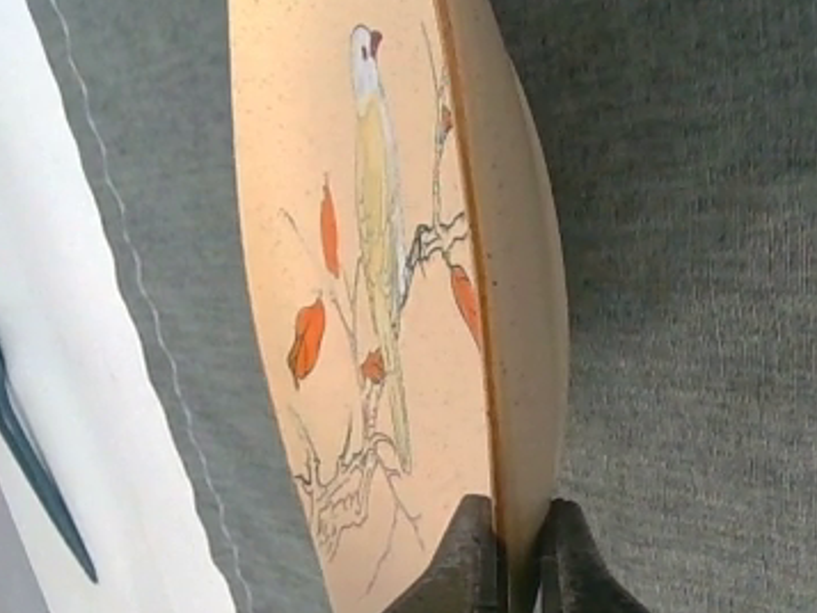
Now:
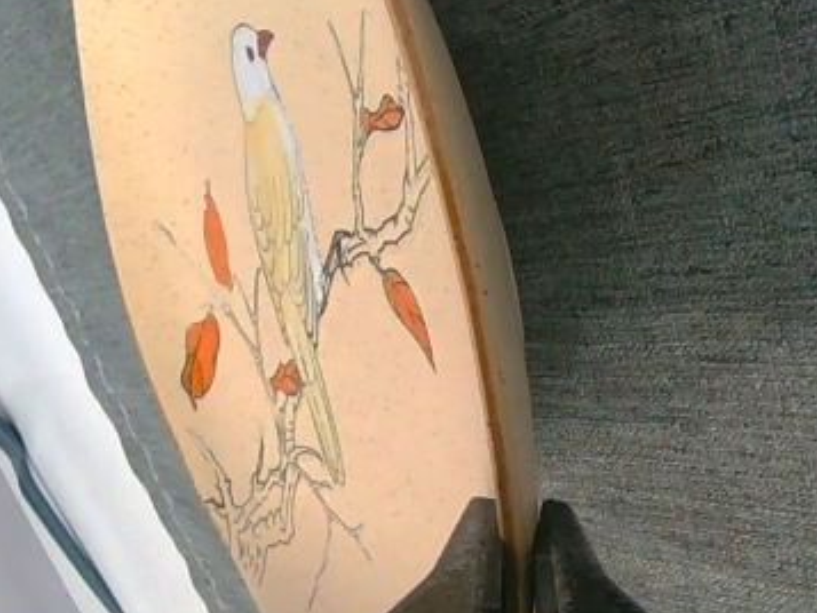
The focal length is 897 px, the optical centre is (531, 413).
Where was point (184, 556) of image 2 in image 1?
[188, 481]
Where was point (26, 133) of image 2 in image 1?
[106, 8]
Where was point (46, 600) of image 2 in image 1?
out of view
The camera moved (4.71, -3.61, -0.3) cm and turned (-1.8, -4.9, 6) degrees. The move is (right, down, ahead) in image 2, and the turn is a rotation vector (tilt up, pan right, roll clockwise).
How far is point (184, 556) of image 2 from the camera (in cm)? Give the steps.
In image 1: (188, 481)
Lens distortion: small
Without the rotation = (188, 481) rotated by (1.8, 4.9, -6) degrees = (281, 482)
Disparity in x = 281 - 184 = 97 px
Pixels from centre = 281 - 531 = -250 px
Depth = (focal length * move right - pixels from centre * move ahead) / disparity = (897 * 4.71 - (-250) * (-0.3)) / 97 = (4224.87 - 75) / 97 = 4149.87 / 97 = 42.8 cm
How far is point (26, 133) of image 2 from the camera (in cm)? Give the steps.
In image 1: (106, 8)
Lens distortion: small
Without the rotation = (106, 8) rotated by (1.8, 4.9, -6) degrees = (152, 32)
Disparity in x = 152 - 26 = 126 px
Pixels from centre = 152 - 531 = -379 px
Depth = (focal length * move right - pixels from centre * move ahead) / disparity = (897 * 4.71 - (-379) * (-0.3)) / 126 = (4224.87 - 113.7) / 126 = 4111.17 / 126 = 32.6 cm
